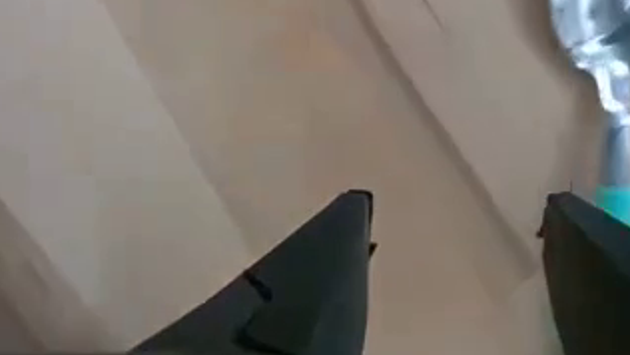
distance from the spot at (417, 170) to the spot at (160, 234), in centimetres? About 6.5 centimetres
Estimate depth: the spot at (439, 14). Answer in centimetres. About 16.3 centimetres
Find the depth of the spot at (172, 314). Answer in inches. About 6.6 inches
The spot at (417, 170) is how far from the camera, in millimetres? About 166 millimetres
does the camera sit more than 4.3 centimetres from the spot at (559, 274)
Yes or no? Yes
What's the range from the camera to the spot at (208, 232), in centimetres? About 16.7 centimetres
